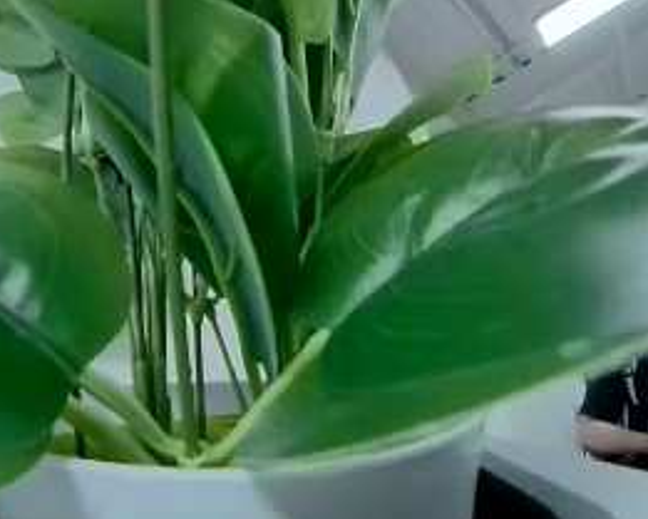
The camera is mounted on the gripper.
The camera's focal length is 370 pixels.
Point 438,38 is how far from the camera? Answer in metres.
I'd estimate 2.477m.
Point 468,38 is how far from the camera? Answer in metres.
I'd estimate 2.517m.
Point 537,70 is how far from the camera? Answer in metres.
I'd estimate 2.836m.
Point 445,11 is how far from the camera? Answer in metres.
I'd estimate 2.231m.
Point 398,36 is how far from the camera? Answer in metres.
I'd estimate 2.376m.
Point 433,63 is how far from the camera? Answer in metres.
I'd estimate 2.722m.
